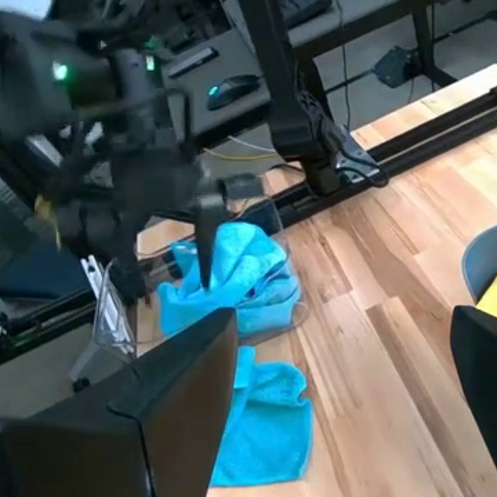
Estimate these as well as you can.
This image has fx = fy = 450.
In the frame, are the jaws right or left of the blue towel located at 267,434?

right

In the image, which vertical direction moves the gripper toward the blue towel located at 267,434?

down

